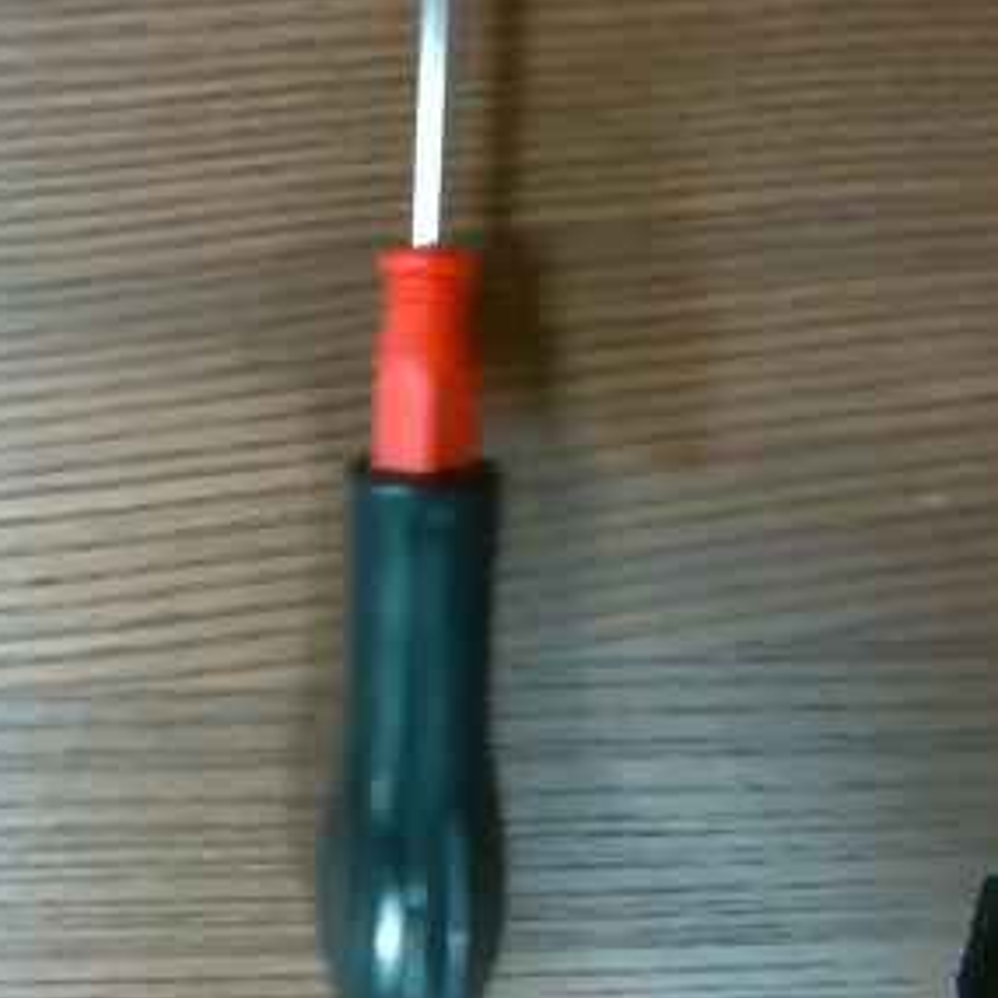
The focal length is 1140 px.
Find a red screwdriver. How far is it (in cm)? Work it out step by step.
Pixel: (414, 831)
Edges: (351, 474), (495, 474)
Apparent span = 495 - 351 = 144 px
True span: about 1.6 cm
Distance = focal length * true span / apparent span = 1140 * 1.6 / 144 = 12.7 cm
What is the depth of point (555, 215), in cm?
12.9
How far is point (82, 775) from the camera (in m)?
0.148
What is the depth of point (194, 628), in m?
0.142
